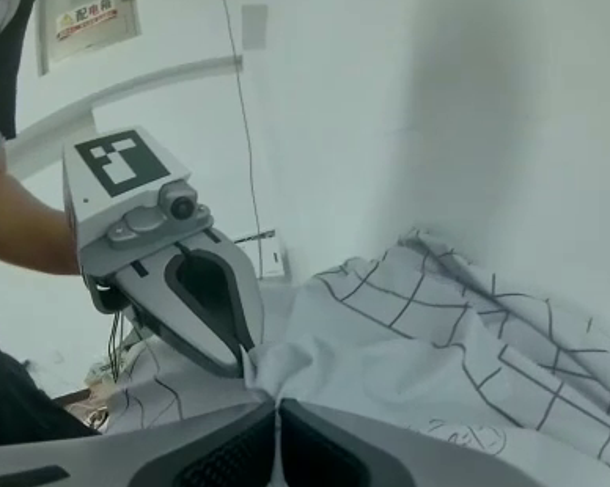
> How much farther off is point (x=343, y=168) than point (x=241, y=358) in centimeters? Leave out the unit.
56.9
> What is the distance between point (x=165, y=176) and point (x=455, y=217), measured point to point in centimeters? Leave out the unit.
45.9
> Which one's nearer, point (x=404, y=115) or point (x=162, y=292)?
point (x=162, y=292)
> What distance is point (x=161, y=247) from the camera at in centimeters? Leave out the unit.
14.2
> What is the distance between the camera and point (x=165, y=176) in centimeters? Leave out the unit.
14.8
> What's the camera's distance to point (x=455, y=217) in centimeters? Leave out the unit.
41.4
